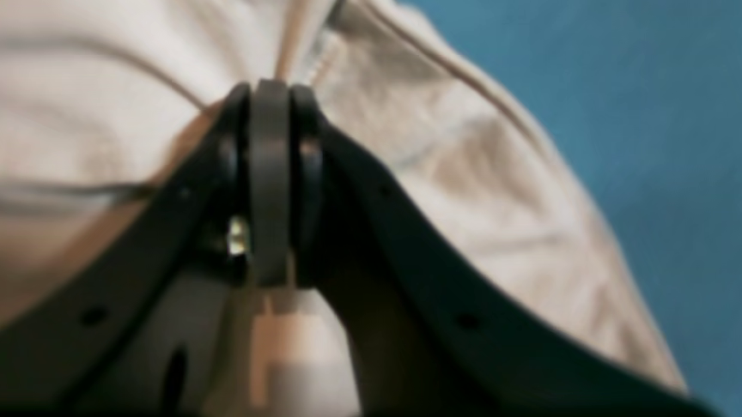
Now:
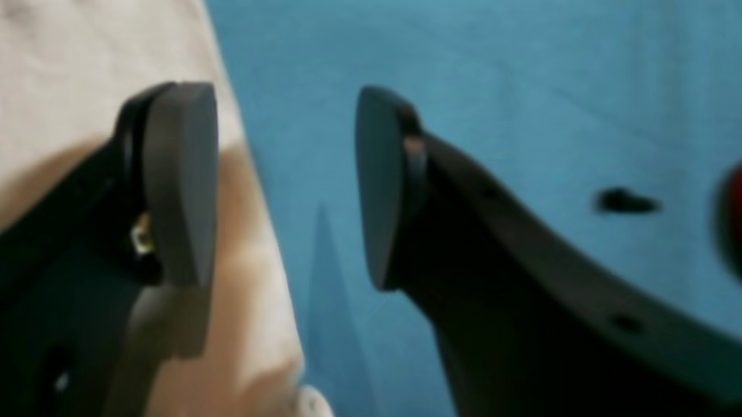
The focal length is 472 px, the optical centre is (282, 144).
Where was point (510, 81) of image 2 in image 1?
out of view
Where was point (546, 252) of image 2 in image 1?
on the gripper
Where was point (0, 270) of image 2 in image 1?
on the gripper
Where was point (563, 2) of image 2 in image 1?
out of view
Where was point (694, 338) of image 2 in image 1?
on the gripper
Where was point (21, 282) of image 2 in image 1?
on the gripper
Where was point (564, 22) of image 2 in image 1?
out of view
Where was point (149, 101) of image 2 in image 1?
on the gripper
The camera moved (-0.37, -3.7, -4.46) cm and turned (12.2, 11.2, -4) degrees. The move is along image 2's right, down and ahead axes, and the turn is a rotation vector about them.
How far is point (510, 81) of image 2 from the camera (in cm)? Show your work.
In image 1: out of view, so can't triangulate
Depth ≈ 16.2 cm
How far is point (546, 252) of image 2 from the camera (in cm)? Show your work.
In image 1: it moves with the camera, so can't triangulate
Depth ≈ 6.5 cm
